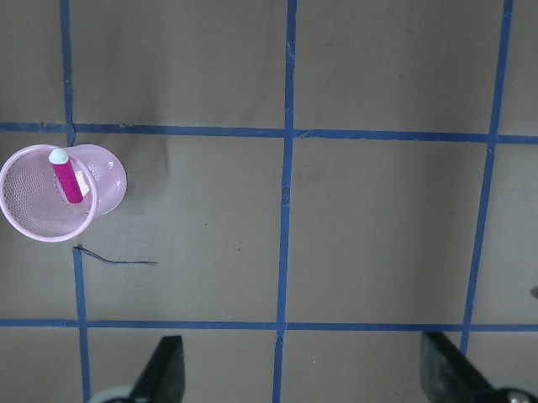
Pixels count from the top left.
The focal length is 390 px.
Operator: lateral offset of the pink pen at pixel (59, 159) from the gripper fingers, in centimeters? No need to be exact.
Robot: From here, 19 cm to the left.
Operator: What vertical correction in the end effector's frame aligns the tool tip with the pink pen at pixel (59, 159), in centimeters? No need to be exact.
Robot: Move the gripper 8 cm up.
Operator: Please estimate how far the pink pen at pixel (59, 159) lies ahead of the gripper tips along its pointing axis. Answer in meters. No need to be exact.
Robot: It's 0.18 m.
